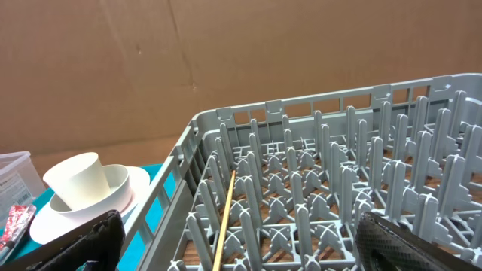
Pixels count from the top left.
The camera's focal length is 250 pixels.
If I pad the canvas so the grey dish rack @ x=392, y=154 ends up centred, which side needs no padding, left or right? left
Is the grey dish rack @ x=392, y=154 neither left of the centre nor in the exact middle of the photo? yes
